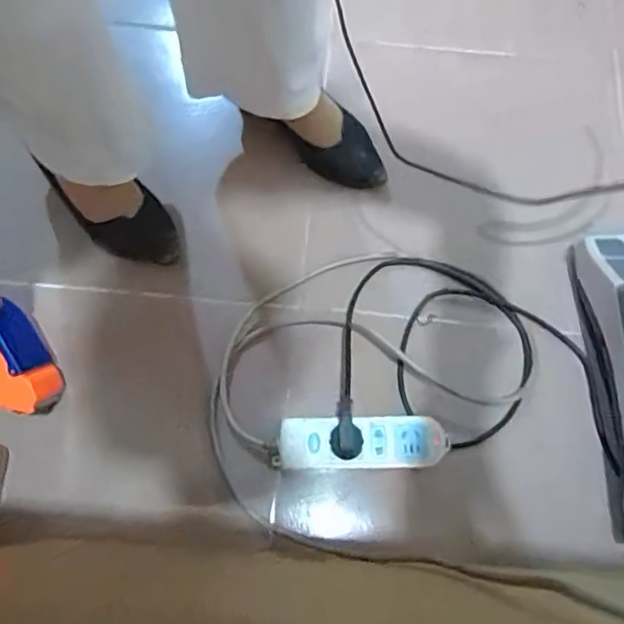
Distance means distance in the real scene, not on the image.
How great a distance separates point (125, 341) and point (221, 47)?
34.3cm

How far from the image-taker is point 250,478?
1.877ft

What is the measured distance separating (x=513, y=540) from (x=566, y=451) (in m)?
0.111

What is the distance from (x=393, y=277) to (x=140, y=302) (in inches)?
12.02

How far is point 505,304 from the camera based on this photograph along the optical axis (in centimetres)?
63.8

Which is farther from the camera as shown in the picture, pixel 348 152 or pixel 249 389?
pixel 348 152

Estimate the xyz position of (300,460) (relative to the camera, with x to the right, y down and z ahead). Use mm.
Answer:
(-11, 151, 560)

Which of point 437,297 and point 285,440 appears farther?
point 437,297

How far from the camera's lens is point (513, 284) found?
0.648 m

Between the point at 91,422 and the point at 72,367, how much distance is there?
68 mm

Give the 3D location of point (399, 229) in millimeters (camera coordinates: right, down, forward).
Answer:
(107, -100, 669)

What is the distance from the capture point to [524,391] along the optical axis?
2.010 ft

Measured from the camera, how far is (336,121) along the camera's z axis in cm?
66.3

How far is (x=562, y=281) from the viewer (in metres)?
0.653

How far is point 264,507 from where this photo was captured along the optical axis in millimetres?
566

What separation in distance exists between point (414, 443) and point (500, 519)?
126mm

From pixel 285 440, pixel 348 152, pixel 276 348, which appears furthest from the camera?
pixel 348 152

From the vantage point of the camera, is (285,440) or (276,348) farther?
(276,348)

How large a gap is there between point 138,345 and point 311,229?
250mm

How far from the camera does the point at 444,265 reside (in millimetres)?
657

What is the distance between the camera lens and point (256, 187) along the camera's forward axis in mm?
694

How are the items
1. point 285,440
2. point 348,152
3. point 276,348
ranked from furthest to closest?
point 348,152 → point 276,348 → point 285,440

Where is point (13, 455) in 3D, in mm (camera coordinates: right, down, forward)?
(-314, 151, 580)
